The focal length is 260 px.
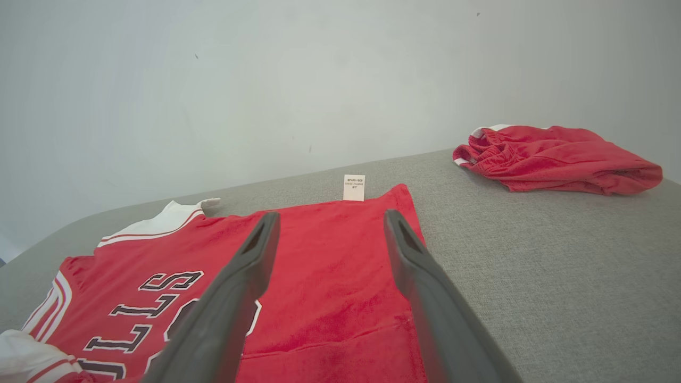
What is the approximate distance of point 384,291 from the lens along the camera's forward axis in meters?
0.214

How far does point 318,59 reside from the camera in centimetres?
54.5

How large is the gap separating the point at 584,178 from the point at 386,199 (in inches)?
8.00

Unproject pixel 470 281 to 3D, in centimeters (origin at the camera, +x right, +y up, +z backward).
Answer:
(10.3, -5.6, -20.8)

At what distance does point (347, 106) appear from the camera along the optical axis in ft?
1.930

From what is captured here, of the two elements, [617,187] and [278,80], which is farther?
[278,80]

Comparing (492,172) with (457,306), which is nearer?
(457,306)

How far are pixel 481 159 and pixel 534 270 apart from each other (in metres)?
0.156

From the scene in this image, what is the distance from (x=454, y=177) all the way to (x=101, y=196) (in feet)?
2.937

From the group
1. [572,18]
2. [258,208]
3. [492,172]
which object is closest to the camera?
[492,172]

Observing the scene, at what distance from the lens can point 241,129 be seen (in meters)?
0.620

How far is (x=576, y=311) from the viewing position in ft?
0.573

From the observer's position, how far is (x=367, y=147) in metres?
0.630

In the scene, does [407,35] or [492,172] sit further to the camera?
[407,35]

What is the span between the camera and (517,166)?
281 mm

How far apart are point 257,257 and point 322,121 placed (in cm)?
56.8

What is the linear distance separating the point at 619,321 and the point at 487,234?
0.108 meters

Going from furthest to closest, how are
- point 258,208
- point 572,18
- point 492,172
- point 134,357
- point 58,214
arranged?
point 58,214
point 572,18
point 258,208
point 492,172
point 134,357

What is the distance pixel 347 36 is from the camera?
52.3 cm

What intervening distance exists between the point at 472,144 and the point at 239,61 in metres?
0.496

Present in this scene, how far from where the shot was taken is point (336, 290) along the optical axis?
0.222 m

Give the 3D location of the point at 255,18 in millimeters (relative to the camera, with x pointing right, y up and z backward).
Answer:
(-171, 382, -510)

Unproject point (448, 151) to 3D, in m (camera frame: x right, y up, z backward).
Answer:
(0.185, 0.104, -0.451)
